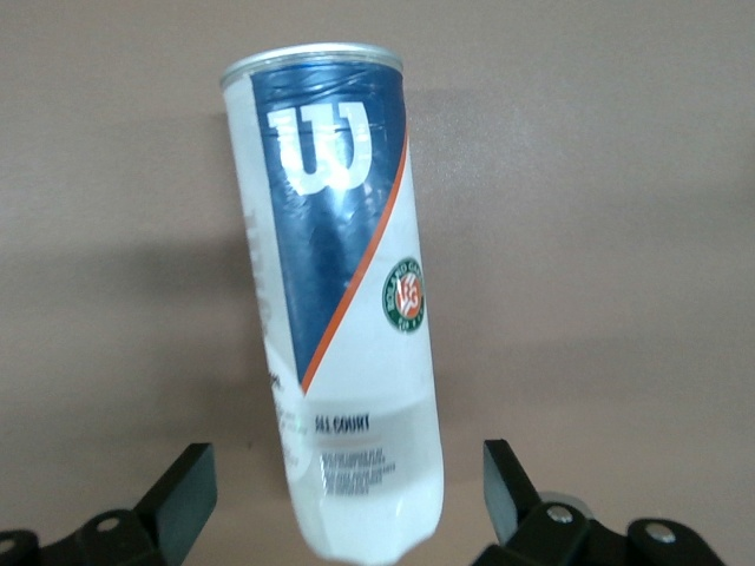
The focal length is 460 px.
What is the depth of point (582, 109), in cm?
23.6
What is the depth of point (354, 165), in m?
0.164
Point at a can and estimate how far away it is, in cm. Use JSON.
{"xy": [315, 111], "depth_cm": 15.8}
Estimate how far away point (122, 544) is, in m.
0.097
